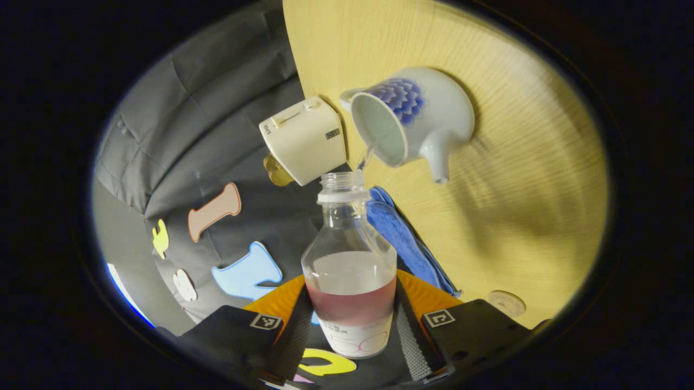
### Could you figure out which of the spot at <242, 97> and the spot at <254, 206> is farther away?
the spot at <254, 206>

### Distance from the spot at <362, 227> to the spot at <362, 149>? Spell it out.
thirty-five centimetres

### Give me the range from the camera to the spot at <362, 149>. Spell it out.
forty-one centimetres

### Please determine how far apart the spot at <357, 232> and the spot at <254, 206> are. Spell it out.
fifty-six centimetres

### I'd like the distance from the camera to the spot at <362, 227>. Spell it out.
eleven centimetres

### Does the gap between the lens and the spot at <332, 216> exceed 7 centimetres? Return a boolean.
true

### What's the range from the camera to the spot at <419, 320>? Spell it out.
six centimetres

